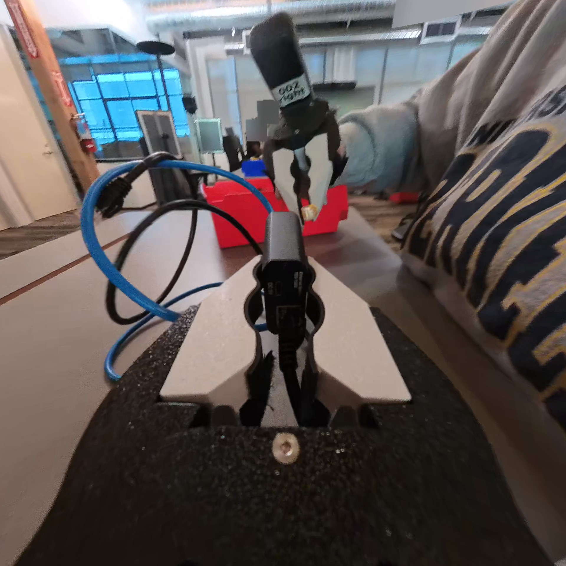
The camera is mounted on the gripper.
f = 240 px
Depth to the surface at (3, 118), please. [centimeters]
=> 322.5 cm
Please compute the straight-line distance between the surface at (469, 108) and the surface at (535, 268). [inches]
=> 10.6 in
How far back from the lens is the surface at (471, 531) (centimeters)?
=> 3.9 cm
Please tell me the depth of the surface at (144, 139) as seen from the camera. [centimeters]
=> 171.8 cm
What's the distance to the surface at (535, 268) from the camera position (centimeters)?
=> 14.9 cm
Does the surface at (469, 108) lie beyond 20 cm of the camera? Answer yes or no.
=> yes
